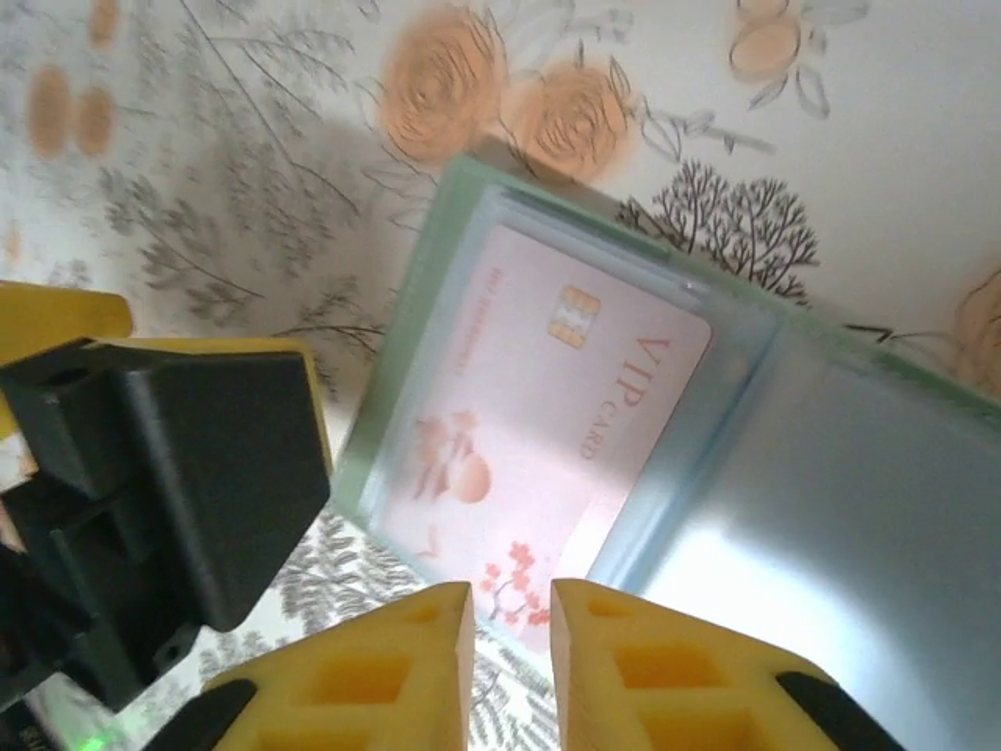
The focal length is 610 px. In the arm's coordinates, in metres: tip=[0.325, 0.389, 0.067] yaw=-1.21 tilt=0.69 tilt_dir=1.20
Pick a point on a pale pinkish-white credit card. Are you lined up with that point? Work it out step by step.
Pale pinkish-white credit card: pixel (560, 376)
Spot straight below the gripper: (615, 541)
Error right in the picture ≈ -0.010 m
Error up in the picture ≈ 0.035 m
Picture right, in the arm's axes = (cos(yaw), sin(yaw)) = (cos(-1.21), sin(-1.21)) = (0.353, -0.936)
Picture up, in the arm's axes = (-sin(yaw), cos(yaw)) = (0.936, 0.353)
Move = error right × picture right + error up × picture up = -0.010 × (0.353, -0.936) + 0.035 × (0.936, 0.353) = (0.029, 0.022) m
New position = tip + move = (0.325, 0.389) + (0.029, 0.022) = (0.354, 0.411) m
Length of the move = √(0.029² + 0.022²) = 0.036 m
Lined up (within 0.02 m)? 0.036 ≥ 0.02, so no
